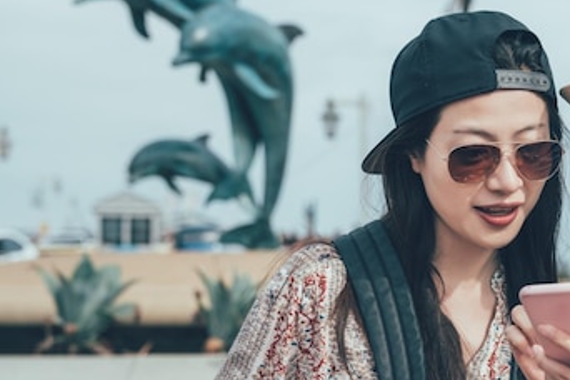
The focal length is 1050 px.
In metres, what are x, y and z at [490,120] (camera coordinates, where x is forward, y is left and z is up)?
(1.93, -0.38, 0.13)

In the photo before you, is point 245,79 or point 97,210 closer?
point 245,79

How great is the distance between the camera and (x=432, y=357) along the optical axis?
191cm

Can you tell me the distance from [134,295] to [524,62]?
4.64 meters

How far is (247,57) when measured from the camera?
12915 mm

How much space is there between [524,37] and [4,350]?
5.05 m

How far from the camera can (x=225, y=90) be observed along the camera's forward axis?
1345 centimetres

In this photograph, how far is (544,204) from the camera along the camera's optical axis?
6.95 ft

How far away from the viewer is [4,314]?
6.15m

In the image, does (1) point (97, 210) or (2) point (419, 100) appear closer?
(2) point (419, 100)

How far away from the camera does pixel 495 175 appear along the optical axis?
1937 mm

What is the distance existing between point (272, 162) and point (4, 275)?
220 inches

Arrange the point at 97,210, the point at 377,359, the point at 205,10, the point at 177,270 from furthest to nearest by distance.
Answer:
1. the point at 97,210
2. the point at 205,10
3. the point at 177,270
4. the point at 377,359

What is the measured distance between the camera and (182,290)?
6.42m

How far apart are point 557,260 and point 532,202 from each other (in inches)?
8.1

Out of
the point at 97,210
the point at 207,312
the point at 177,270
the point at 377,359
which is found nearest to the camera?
the point at 377,359

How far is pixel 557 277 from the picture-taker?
2.10 metres

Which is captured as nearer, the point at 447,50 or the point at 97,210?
the point at 447,50

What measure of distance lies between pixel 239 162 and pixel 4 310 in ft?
25.5

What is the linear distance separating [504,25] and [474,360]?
2.08ft

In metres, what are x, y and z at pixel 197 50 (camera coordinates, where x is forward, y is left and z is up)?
(12.64, 1.03, 1.65)

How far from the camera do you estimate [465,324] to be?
6.66 feet

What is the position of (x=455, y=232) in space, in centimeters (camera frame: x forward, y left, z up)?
(205, -34, -8)
